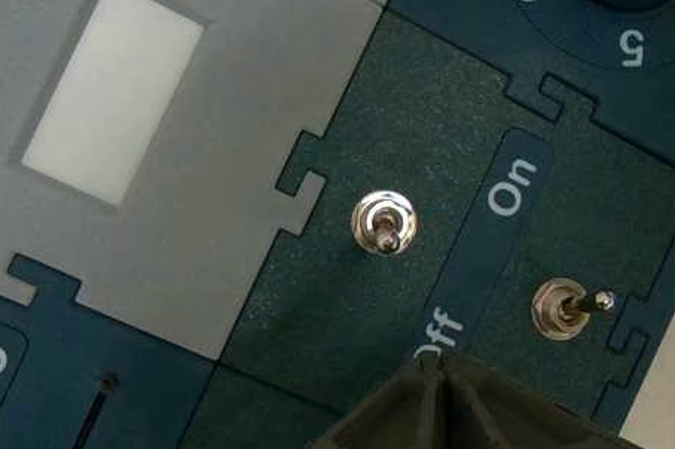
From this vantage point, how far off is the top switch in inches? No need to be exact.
7
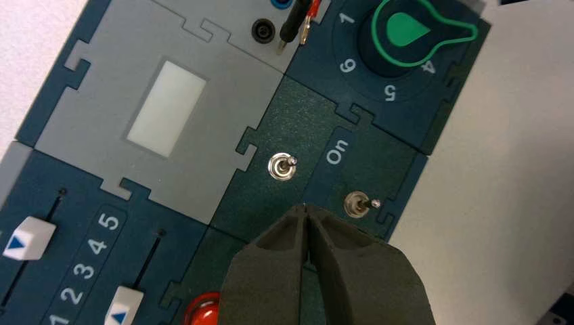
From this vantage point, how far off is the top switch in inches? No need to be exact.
7
